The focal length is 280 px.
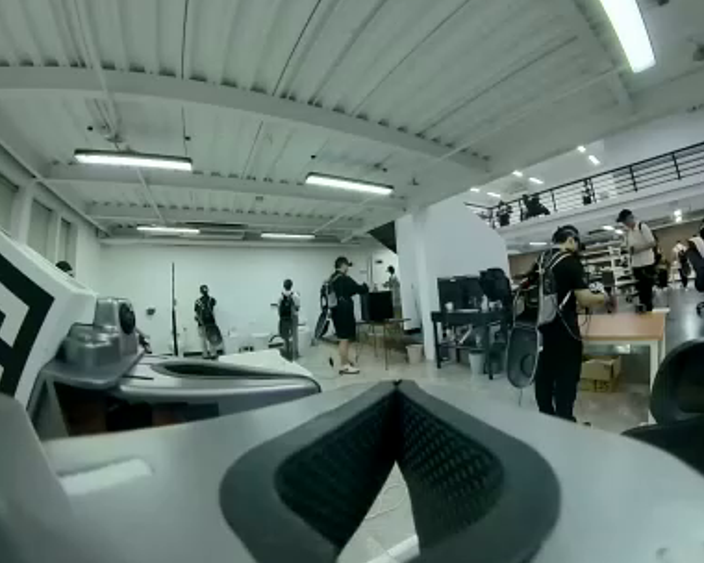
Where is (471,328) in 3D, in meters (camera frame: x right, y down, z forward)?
(1.686, 0.712, 3.781)

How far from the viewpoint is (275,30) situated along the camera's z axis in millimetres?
1384

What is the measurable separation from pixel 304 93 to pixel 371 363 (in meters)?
4.026

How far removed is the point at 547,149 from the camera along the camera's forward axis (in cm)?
256.0

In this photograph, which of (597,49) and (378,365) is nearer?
(597,49)

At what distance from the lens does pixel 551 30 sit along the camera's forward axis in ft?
3.800

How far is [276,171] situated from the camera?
11.780 feet

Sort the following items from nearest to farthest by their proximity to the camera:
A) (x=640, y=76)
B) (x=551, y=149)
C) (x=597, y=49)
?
(x=597, y=49)
(x=640, y=76)
(x=551, y=149)

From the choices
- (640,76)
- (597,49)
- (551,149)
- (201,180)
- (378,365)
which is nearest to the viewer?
(597,49)

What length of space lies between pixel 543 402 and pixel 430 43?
287.2 centimetres

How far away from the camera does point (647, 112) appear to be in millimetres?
1514

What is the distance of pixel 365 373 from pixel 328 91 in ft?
12.181

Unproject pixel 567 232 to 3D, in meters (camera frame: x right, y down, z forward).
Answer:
(1.635, -0.344, 1.723)

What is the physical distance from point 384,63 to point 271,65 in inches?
33.05

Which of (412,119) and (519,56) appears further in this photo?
(412,119)

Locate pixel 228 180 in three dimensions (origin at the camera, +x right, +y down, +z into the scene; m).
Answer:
(-1.742, -1.348, 3.680)

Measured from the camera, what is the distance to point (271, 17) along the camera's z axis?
1.279 metres

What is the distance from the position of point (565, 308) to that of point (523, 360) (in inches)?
20.29

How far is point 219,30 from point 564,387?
343.3 cm

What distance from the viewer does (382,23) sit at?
132.7cm

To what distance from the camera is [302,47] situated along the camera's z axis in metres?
1.540

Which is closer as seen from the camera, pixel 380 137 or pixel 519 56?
pixel 519 56

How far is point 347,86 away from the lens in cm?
197.1
